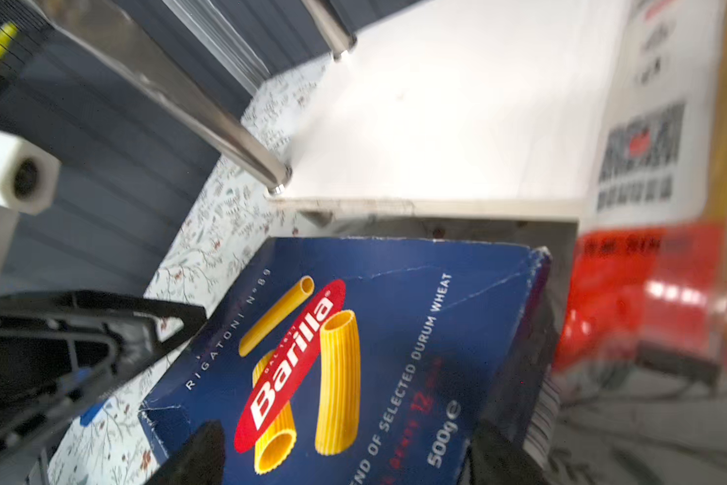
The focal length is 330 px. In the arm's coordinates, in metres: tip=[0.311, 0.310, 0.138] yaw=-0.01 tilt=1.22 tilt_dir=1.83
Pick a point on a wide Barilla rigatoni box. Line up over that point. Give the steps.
Wide Barilla rigatoni box: pixel (354, 350)
Going straight down, the gripper lands at: (376, 449)
Error right in the image ~ -0.011 m
Error up in the image ~ 0.036 m
Image right, in the arm's axes = (cos(yaw), sin(yaw)) = (cos(-0.01), sin(-0.01)) = (1.000, -0.010)
Image up, in the arm's axes = (-sin(yaw), cos(yaw)) = (0.010, 1.000)
Move = error right * image right + error up * image up = -0.011 * (1.000, -0.010) + 0.036 * (0.010, 1.000) = (-0.011, 0.036) m
New position = tip + move = (0.311, 0.310) + (-0.011, 0.036) = (0.300, 0.346) m
Length of the move = sqrt((-0.011)**2 + 0.036**2) = 0.038 m
Lined up before moving (within 0.02 m)? 0.038 >= 0.02, so no
